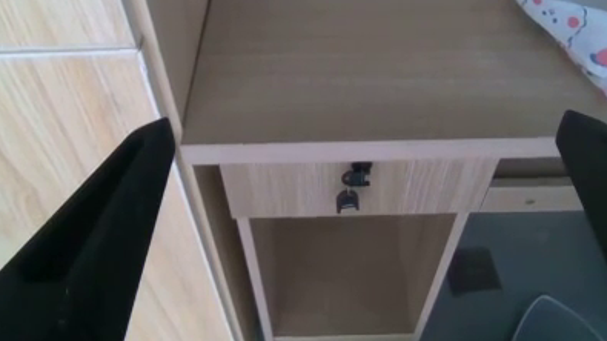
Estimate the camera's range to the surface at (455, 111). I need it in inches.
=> about 19.9 inches
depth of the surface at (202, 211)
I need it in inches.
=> about 22.9 inches
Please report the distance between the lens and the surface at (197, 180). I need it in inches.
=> about 21.4 inches
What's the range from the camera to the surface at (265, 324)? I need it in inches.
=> about 35.1 inches
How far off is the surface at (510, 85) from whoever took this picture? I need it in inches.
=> about 20.8 inches
